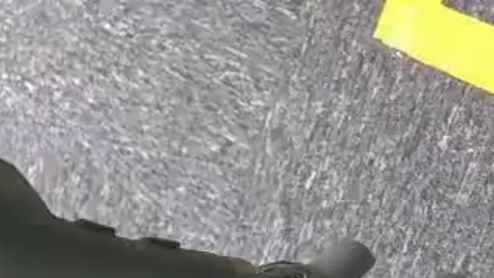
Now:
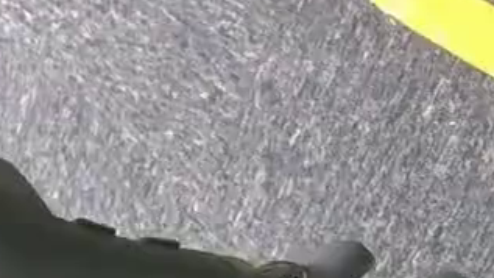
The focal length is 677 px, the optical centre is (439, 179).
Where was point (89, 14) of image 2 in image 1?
[91, 79]
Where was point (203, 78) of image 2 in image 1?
[212, 131]
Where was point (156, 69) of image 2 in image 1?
[163, 127]
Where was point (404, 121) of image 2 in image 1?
[420, 153]
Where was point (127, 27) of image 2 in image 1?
[130, 88]
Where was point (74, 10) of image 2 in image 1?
[75, 77]
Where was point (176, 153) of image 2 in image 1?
[191, 209]
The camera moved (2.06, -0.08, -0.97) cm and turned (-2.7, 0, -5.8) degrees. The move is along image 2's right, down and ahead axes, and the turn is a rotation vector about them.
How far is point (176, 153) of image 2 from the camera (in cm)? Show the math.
In image 1: (191, 209)
Lens distortion: small
Without the rotation = (191, 209) rotated by (2.7, 0, 5.8) degrees = (191, 152)
Disparity in x = 191 - 176 = 15 px
Pixels from centre = 191 - 439 = -248 px
Depth = (focal length · move right - pixels from centre · move ahead) / disparity = (677 · 2.06 - (-248) · (-0.97)) / 15 = (1394.62 - 240.56) / 15 = 1154.06 / 15 = 76.9 cm
